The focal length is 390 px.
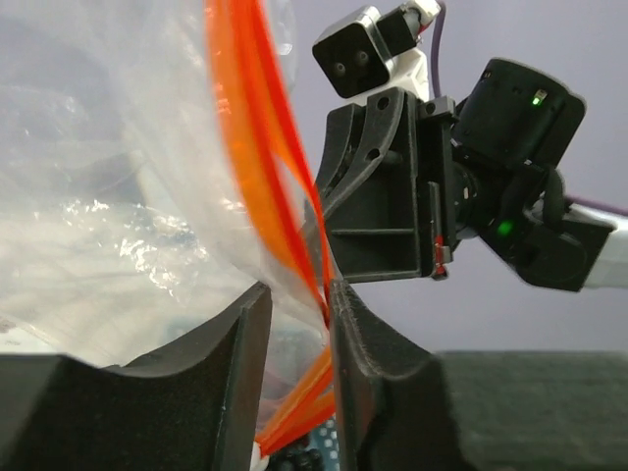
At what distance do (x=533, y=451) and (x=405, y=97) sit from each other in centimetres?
20.1

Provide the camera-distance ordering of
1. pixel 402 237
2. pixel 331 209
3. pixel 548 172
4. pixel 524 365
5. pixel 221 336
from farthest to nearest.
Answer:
1. pixel 548 172
2. pixel 402 237
3. pixel 331 209
4. pixel 221 336
5. pixel 524 365

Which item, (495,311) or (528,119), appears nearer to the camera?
(528,119)

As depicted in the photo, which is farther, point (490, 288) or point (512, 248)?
point (490, 288)

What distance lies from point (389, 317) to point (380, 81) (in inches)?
24.93

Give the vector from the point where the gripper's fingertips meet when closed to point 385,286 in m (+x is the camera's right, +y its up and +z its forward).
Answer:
(0.148, -0.076, 0.656)

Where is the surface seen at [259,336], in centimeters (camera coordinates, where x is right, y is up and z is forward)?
(-1.8, -3.0, 12.0)

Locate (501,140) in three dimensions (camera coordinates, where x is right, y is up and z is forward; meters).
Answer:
(0.123, 0.067, 0.255)

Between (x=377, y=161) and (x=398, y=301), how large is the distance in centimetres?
64.0

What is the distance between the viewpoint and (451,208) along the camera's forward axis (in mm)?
209

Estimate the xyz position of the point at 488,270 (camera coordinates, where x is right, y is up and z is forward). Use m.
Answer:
(0.319, -0.055, 0.717)

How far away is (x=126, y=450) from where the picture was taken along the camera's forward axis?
0.147 feet

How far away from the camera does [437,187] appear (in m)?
0.204

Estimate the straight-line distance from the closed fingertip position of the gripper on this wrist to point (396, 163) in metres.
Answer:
0.094

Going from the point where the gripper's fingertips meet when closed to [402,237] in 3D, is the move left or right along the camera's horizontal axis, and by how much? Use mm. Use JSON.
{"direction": "right", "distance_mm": 52}

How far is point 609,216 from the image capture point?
0.287 meters

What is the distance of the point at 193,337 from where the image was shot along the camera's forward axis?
0.292ft

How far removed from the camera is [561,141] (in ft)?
0.856

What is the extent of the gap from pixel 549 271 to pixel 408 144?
158 mm

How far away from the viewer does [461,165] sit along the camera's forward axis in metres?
0.265

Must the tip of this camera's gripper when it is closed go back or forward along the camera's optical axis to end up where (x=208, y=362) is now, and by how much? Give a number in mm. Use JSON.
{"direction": "back", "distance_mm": 77}

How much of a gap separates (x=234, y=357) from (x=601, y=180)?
757 millimetres

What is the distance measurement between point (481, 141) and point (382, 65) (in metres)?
0.087

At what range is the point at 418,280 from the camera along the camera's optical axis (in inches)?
30.43

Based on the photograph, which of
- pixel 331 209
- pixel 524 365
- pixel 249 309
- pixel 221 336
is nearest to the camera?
pixel 524 365

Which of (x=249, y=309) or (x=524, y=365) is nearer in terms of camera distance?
(x=524, y=365)

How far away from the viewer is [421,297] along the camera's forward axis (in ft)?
2.538
